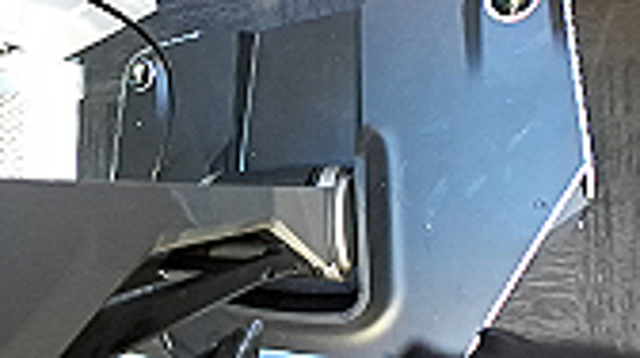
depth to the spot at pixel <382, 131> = 38.6 centimetres
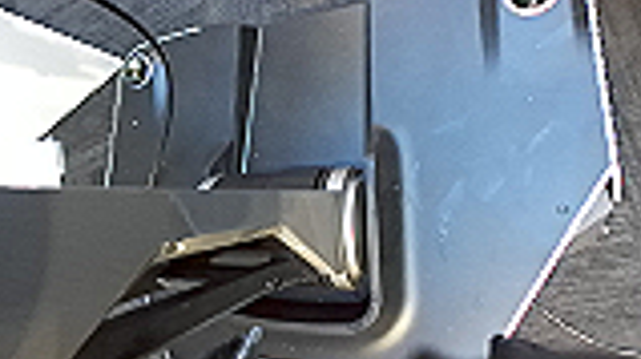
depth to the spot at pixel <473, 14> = 40.2 centimetres
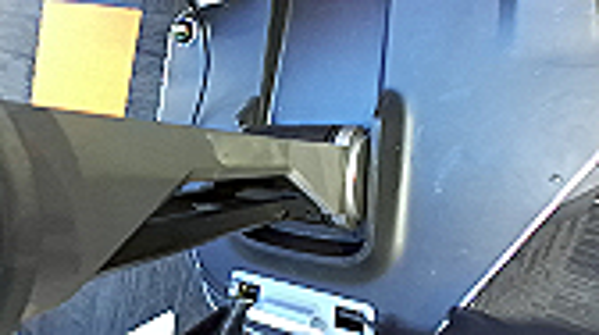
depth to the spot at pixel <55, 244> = 11.0 centimetres
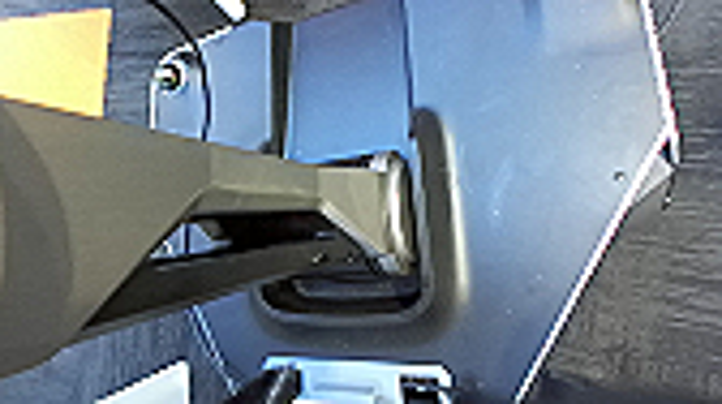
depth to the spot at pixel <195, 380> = 88.3 centimetres
